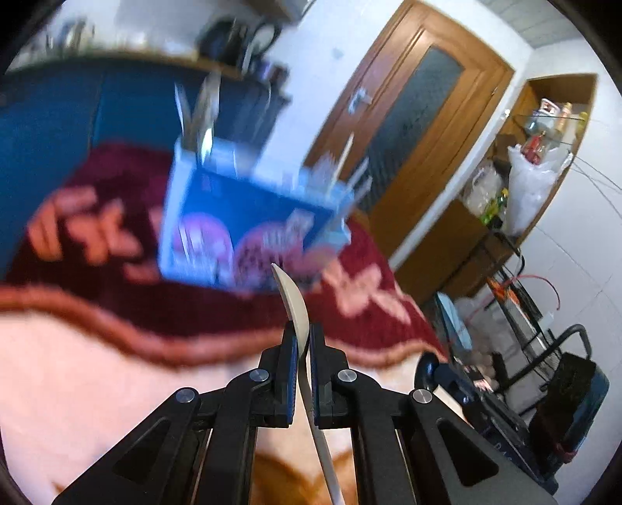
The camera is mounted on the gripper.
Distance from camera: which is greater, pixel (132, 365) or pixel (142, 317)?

Seen from the camera, of pixel (132, 365) and pixel (142, 317) the further one is pixel (142, 317).

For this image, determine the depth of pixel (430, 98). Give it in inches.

The camera is separated from pixel (430, 98) by 41.2 inches.

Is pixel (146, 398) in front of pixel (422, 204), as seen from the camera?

Yes.

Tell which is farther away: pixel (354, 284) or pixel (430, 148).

Given pixel (354, 284) and pixel (430, 148), the farther one from the lens is pixel (430, 148).

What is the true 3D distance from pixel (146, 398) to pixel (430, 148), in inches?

Measured point to point, pixel (146, 398) and pixel (430, 148) are 64.3 inches apart.

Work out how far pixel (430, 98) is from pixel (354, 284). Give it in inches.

Pixel (354, 284) lies at a distance from pixel (430, 98) of about 55.7 inches.

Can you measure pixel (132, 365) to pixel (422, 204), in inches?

The distance separating pixel (132, 365) and pixel (422, 204) is roughly 64.4 inches.

